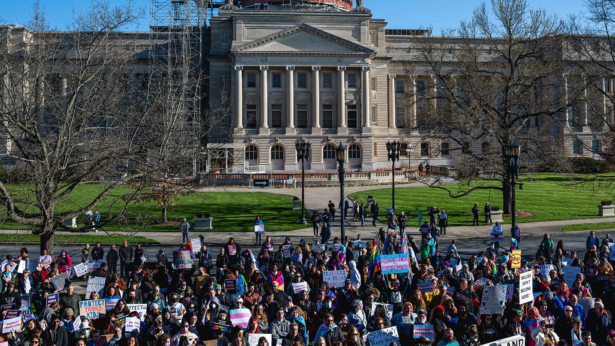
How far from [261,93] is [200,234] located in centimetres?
3800

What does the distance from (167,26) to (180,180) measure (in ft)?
167

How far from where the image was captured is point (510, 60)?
35188 mm

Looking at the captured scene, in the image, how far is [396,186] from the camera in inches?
2165

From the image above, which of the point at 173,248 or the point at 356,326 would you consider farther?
the point at 173,248

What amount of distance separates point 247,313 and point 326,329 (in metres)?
2.23

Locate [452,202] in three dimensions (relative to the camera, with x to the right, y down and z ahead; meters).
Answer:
(11.27, 2.31, 42.06)

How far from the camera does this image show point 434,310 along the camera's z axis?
476 inches

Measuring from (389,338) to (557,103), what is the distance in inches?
1187

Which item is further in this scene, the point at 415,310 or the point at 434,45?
the point at 434,45

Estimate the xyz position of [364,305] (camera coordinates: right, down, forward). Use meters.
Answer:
(1.39, 3.23, 13.21)

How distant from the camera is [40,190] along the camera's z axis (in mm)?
15438

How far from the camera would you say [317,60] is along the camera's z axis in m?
67.1

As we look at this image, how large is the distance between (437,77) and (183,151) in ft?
75.6

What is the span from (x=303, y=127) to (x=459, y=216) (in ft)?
118

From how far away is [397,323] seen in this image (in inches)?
475

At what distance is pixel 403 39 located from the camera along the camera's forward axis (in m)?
75.9

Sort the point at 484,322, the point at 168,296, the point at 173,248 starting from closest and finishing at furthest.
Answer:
the point at 484,322
the point at 168,296
the point at 173,248

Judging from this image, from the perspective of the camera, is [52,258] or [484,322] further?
[52,258]

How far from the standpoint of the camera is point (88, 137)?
63.6 ft

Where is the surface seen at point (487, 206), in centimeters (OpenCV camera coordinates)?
(1121, 210, 3388)

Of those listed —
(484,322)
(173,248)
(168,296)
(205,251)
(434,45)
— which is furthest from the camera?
(434,45)

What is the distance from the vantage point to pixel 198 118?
188 ft
